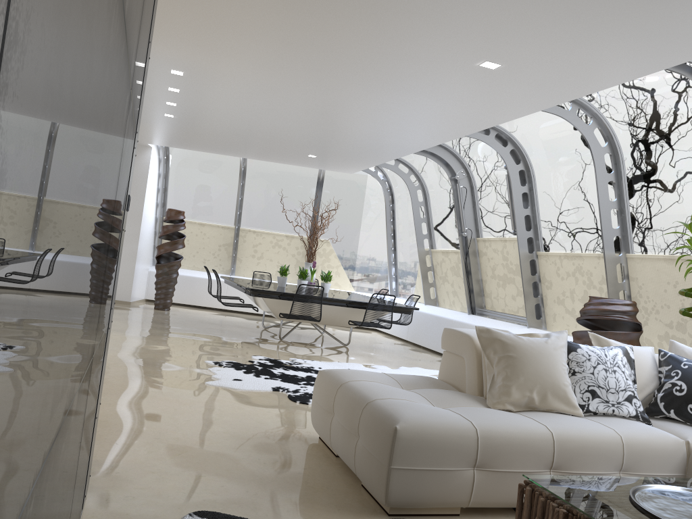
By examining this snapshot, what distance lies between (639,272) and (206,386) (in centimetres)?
453

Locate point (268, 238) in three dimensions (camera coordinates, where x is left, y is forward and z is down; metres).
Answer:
(1.59, 12.30, -0.42)

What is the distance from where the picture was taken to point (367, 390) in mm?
3495

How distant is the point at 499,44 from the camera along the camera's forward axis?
429cm

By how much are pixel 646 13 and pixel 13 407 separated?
397 centimetres

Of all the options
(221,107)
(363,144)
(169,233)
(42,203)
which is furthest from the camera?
(169,233)

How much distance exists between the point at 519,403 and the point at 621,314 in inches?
96.1

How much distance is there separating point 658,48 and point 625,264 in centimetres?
303

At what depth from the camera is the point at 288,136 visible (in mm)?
8358

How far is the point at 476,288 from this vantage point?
9317 millimetres

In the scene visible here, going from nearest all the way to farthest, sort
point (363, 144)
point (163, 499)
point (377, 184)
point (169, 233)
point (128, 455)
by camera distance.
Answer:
1. point (163, 499)
2. point (128, 455)
3. point (363, 144)
4. point (169, 233)
5. point (377, 184)

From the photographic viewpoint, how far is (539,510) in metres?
2.32

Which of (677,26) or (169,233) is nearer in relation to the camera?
(677,26)

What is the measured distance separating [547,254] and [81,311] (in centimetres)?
721

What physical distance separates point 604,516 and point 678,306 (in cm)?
448

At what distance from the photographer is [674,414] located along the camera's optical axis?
3.72 m

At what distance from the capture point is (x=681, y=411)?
12.2 ft

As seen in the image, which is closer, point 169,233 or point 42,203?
point 42,203

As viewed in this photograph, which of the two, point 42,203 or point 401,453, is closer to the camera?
point 42,203

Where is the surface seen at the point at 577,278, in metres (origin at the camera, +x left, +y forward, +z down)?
(-2.79, 7.22, 0.23)

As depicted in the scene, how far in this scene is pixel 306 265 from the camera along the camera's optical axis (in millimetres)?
9604

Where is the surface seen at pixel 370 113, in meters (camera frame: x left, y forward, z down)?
(-0.27, 6.61, -1.61)

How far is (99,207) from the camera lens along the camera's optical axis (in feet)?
4.02
